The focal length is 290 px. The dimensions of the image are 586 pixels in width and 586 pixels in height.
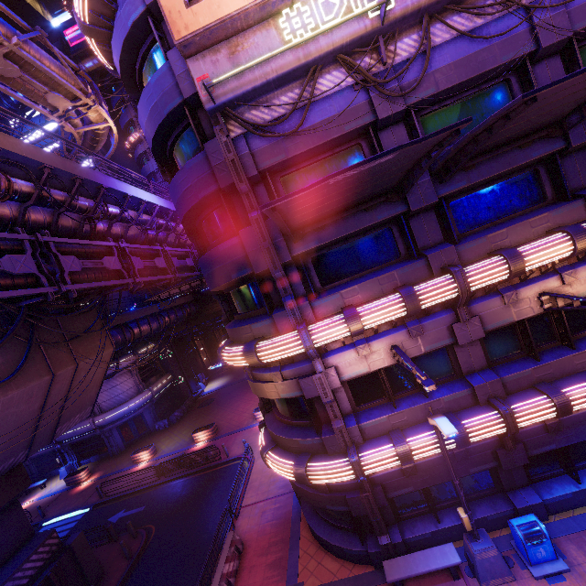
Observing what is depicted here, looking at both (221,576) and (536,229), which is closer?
(536,229)

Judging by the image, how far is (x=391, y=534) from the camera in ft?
35.8

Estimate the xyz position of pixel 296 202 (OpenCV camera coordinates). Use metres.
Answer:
(0.07, -1.96, 6.35)

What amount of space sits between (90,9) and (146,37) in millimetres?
2338

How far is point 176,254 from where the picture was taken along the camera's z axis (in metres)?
24.4

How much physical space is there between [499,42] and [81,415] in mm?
25802

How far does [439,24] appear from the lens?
28.2 ft

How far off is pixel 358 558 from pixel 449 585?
3097 millimetres

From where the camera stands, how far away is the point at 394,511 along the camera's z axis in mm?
11234

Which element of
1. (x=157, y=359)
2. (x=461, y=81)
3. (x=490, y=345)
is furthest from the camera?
(x=157, y=359)

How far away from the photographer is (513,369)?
9984mm

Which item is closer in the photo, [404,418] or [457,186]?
[457,186]

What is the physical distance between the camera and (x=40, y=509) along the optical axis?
2380cm

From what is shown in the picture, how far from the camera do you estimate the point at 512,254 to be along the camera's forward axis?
8.59 metres

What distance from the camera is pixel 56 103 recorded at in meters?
15.1

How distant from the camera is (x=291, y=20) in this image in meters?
8.12

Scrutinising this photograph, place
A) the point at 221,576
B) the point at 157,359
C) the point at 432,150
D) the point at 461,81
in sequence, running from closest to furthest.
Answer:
the point at 432,150
the point at 461,81
the point at 221,576
the point at 157,359

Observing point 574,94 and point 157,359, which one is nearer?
point 574,94

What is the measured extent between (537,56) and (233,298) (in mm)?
12750

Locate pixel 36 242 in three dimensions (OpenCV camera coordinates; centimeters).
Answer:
(-1026, -203, 1170)

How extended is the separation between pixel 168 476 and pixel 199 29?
26.7 meters

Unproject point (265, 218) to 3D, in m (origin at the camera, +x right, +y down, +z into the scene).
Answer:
(-0.94, -2.61, 10.24)

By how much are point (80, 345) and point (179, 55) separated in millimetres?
14703
